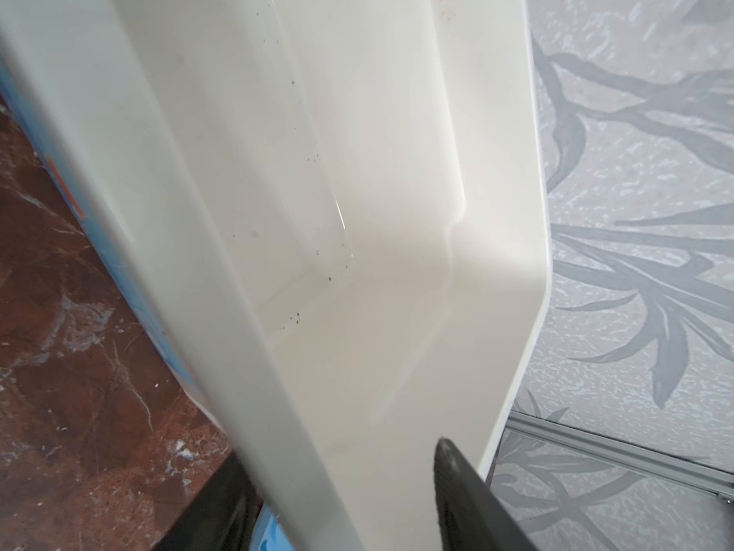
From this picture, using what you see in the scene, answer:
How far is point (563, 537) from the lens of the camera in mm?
653

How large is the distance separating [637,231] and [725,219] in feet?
0.211

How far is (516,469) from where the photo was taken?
0.755 metres

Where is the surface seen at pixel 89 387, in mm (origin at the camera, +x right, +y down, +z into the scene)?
(-154, 58, 175)

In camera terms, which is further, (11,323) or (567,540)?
(567,540)

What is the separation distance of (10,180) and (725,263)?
23.31 inches

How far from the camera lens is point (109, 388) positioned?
18.2 cm

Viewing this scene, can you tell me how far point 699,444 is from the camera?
23.44 inches

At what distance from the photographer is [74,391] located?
170 mm

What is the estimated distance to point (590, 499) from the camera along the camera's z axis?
26.42 inches

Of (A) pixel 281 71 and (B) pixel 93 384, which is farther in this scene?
(A) pixel 281 71

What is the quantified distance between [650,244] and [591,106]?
17.2cm

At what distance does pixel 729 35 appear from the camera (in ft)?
0.843

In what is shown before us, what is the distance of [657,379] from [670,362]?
4.9 centimetres

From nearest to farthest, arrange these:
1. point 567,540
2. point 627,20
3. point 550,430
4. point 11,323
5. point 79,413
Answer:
point 11,323
point 79,413
point 627,20
point 567,540
point 550,430

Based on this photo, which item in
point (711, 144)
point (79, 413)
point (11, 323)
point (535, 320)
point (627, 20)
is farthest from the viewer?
point (711, 144)

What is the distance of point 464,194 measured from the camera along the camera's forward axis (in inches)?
9.48

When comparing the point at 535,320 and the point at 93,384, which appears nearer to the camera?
the point at 93,384

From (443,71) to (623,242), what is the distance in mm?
333

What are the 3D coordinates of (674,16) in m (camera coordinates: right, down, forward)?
(0.229, -0.182, 0.261)

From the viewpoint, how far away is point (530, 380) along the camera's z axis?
0.689 m

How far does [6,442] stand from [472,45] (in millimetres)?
301

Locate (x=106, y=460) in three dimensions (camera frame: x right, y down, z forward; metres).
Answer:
(-0.150, 0.099, 0.183)
